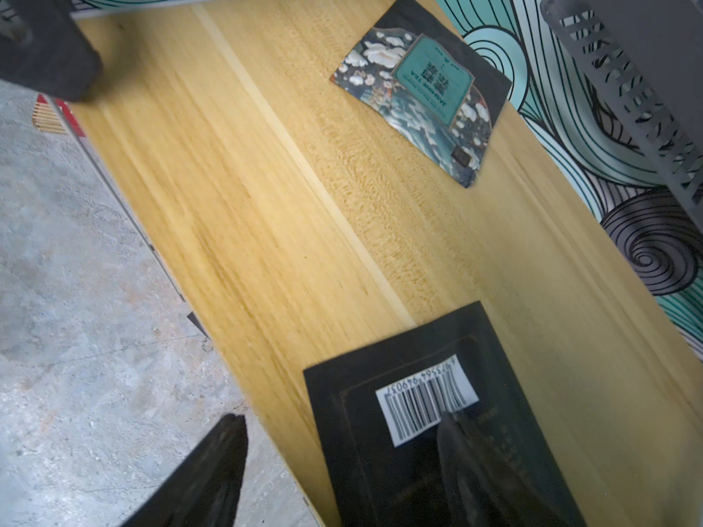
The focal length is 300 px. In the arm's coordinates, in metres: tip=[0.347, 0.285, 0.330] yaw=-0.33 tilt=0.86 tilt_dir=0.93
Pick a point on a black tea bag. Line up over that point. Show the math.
Black tea bag: at (367, 411)
Spot straight below the gripper: (338, 428)
Error right in the picture: about 0.007 m
Error up in the picture: about 0.005 m
Picture right, in the arm's axes = (cos(yaw), sin(yaw)) = (cos(-0.33), sin(-0.33)) = (0.946, -0.324)
Picture up, in the arm's axes = (-sin(yaw), cos(yaw)) = (0.324, 0.946)
Move = error right * picture right + error up * picture up = 0.007 * (0.946, -0.324) + 0.005 * (0.324, 0.946) = (0.008, 0.002) m
Goal = tip + move = (0.347, 0.285) + (0.008, 0.002) = (0.355, 0.287) m
Length of the move = sqrt(0.008^2 + 0.002^2) = 0.008 m
Already lined up (within 0.02 m)? 0.008 < 0.02, so yes
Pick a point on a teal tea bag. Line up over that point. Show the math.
Teal tea bag: at (422, 91)
Spot straight below the gripper: (338, 428)
Error right in the picture: about 0.039 m
Error up in the picture: about 0.139 m
Picture right, in the arm's axes = (cos(yaw), sin(yaw)) = (cos(-0.33), sin(-0.33)) = (0.946, -0.324)
Picture up, in the arm's axes = (-sin(yaw), cos(yaw)) = (0.324, 0.946)
Move = error right * picture right + error up * picture up = 0.039 * (0.946, -0.324) + 0.139 * (0.324, 0.946) = (0.082, 0.119) m
Goal = tip + move = (0.347, 0.285) + (0.082, 0.119) = (0.429, 0.404) m
Length of the move = sqrt(0.082^2 + 0.119^2) = 0.145 m
Already lined up (within 0.02 m)? 0.145 >= 0.02, so no
